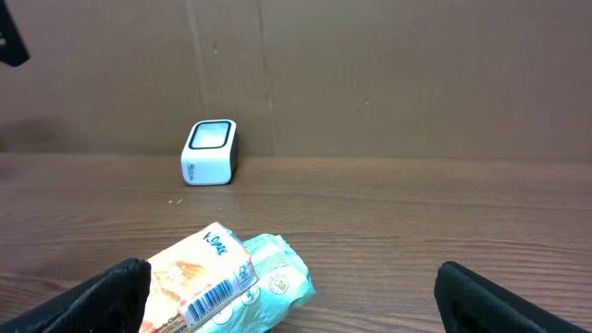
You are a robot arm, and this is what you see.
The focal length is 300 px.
Q: You're looking through the wrist camera. How would you move to aim straight at the teal pack near (282, 291)?
A: Left by 0.7 centimeters, then down by 7.9 centimeters
Q: sideways offset the orange Kleenex tissue pack near (204, 274) vs gripper
A: Left by 5.3 centimeters
Q: tcp to the orange Kleenex tissue pack near (204, 274) along the approach axis, how far
A: 6.2 centimeters
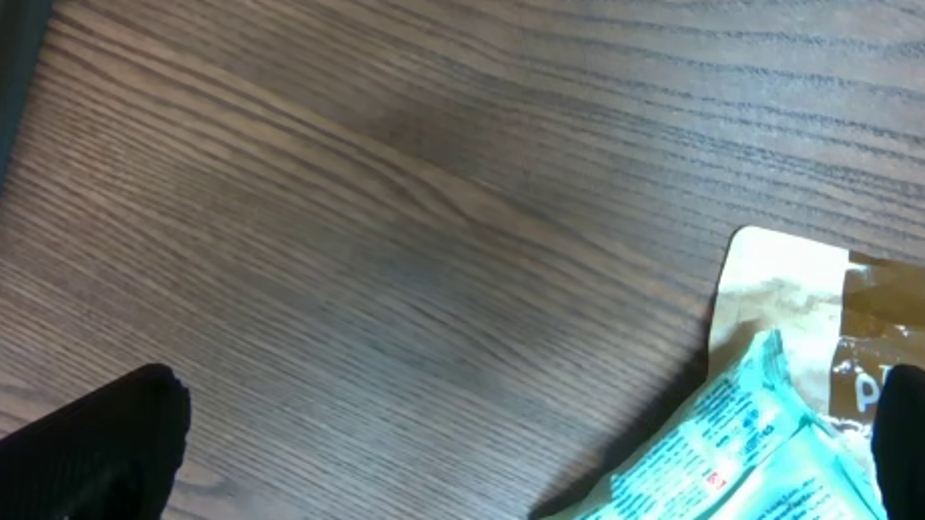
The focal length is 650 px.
Q: You're looking through the wrist camera. How would you move to aim straight at the teal packet near (743, 468)?
A: Right by 7.8 centimeters, then down by 11.7 centimeters
Q: tcp to the teal packet near (743, 468) along the approach axis, how far
A: 8.5 centimeters
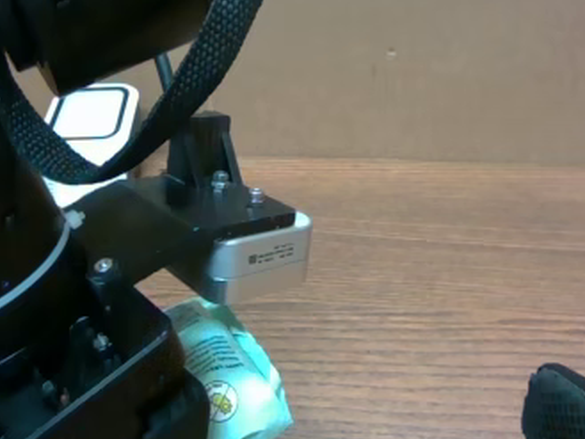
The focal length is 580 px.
Q: tcp to the packet near (226, 358) along the approach axis, how far
A: 8.6 centimeters
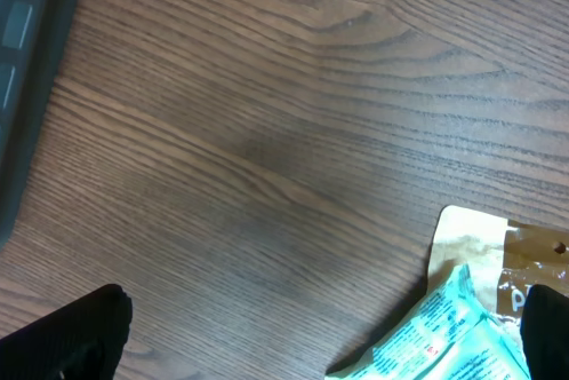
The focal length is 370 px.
Q: tcp to the teal packet near (447, 343) along the approach axis, how far
A: 8.5 centimeters
